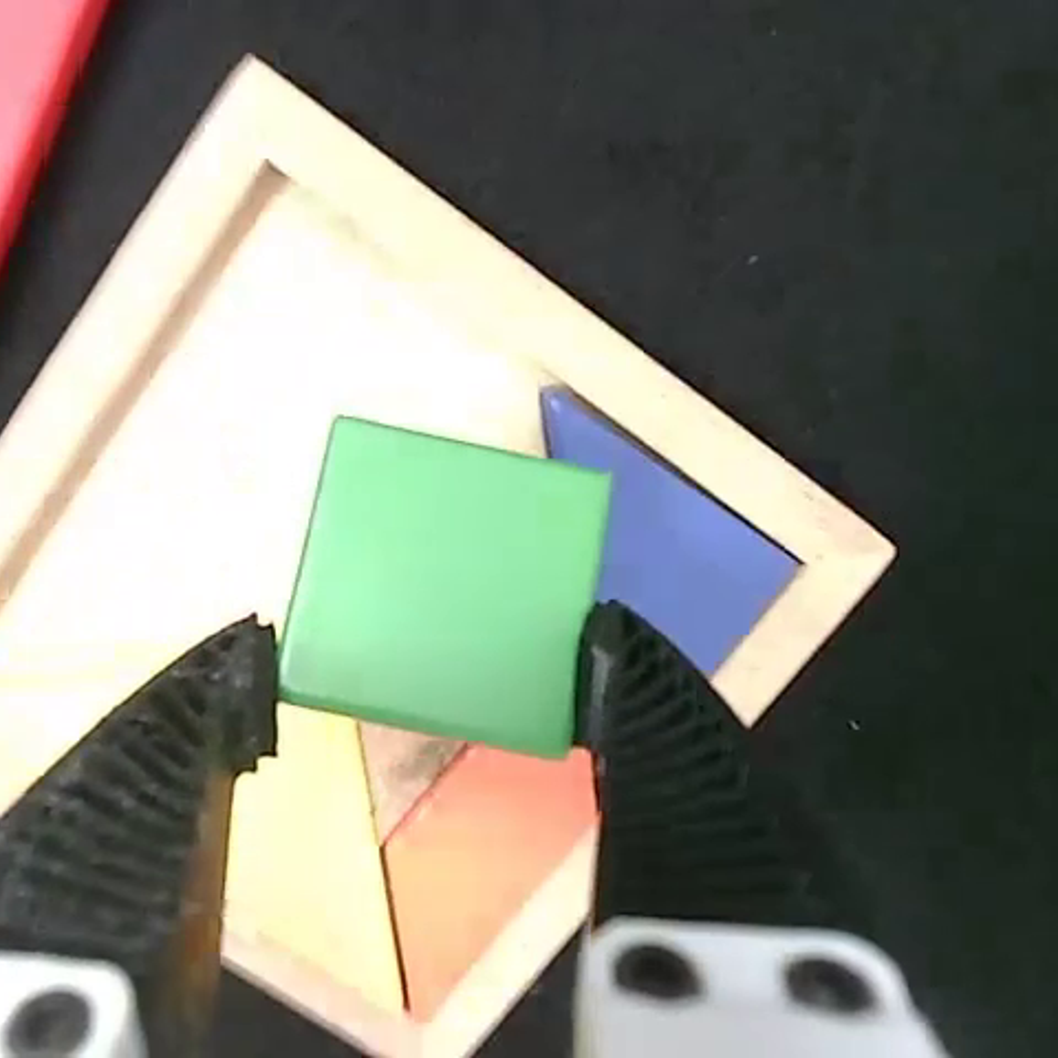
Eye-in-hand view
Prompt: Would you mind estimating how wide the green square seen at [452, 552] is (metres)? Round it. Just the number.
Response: 0.04

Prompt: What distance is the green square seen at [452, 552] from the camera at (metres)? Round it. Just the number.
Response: 0.14

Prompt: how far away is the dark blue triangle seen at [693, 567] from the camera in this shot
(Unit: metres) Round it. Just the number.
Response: 0.16

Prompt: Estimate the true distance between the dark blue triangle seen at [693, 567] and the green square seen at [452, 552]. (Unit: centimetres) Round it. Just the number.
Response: 5

